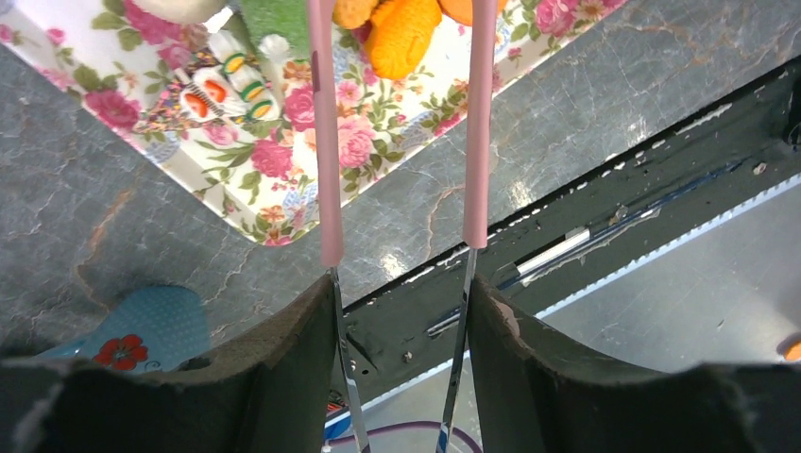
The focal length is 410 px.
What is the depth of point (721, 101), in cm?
31.1
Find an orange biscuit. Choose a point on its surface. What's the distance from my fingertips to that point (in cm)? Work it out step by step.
Where the fingertips would meet: pixel (401, 279), depth: about 14.9 cm
Orange biscuit: pixel (399, 57), depth: about 21.5 cm
Forward = object depth - fingertip depth = 21.5 - 14.9 = 6.6 cm
Right of the fingertips: about -0.2 cm
Down from the fingertips: about -10.9 cm
Straight-line distance = sqrt(forward^2 + right^2 + down^2) = sqrt(6.6^2 + (-0.2)^2 + (-10.9)^2) = 12.7 cm
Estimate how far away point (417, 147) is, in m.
0.256
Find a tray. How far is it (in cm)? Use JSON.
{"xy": [98, 46], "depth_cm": 20.1}
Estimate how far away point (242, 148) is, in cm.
24.5
